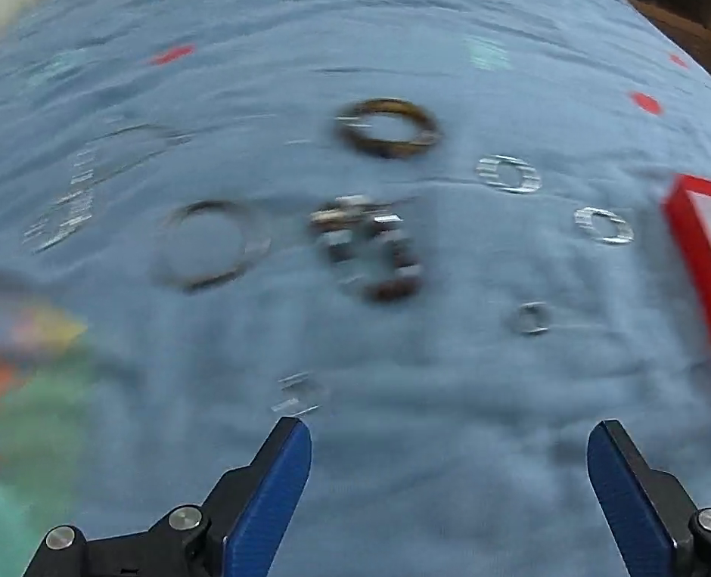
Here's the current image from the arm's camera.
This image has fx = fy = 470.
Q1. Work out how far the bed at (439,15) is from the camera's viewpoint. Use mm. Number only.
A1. 535

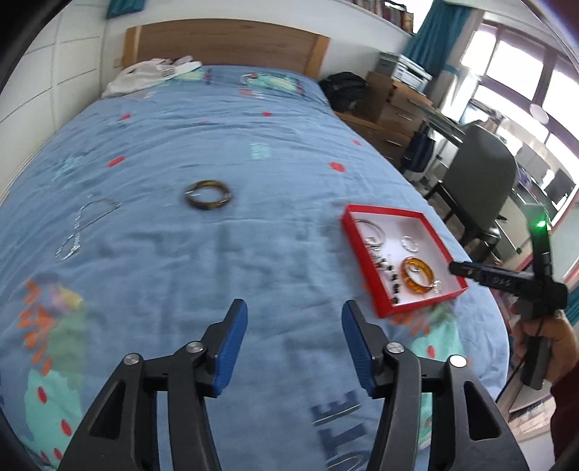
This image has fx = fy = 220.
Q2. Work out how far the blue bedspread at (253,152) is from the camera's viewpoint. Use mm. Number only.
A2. 488

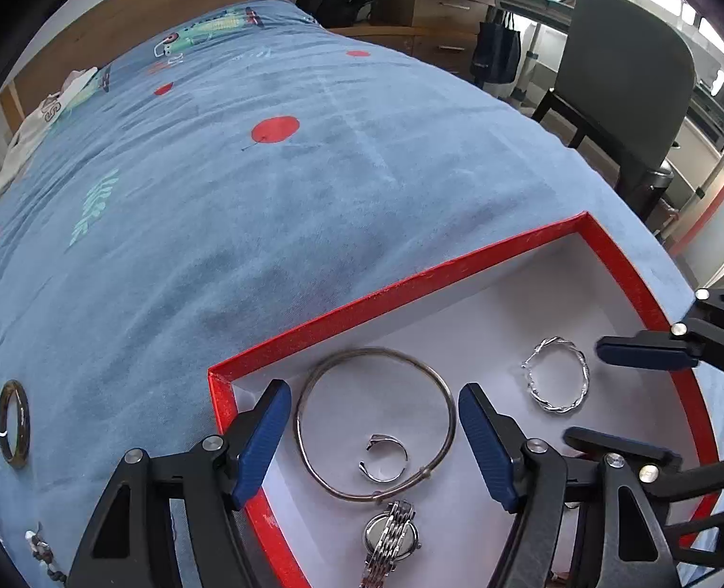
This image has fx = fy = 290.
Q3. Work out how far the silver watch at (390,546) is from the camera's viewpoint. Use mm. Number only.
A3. 79

